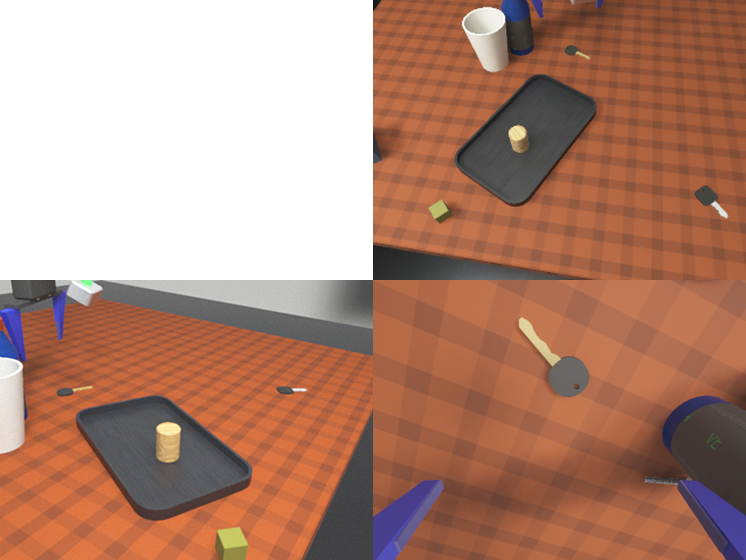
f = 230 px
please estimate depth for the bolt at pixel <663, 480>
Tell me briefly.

7.2 inches, roughly.

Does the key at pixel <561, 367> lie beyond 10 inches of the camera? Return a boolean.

false

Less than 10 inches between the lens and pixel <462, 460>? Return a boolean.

true

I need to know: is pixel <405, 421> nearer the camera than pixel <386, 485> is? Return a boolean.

true

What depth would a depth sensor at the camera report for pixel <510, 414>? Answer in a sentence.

Its depth is about 6.4 inches.

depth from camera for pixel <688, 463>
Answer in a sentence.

The depth is 5.3 inches.

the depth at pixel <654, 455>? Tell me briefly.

About 7.0 inches.

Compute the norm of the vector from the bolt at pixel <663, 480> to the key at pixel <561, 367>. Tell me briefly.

~4.9 inches

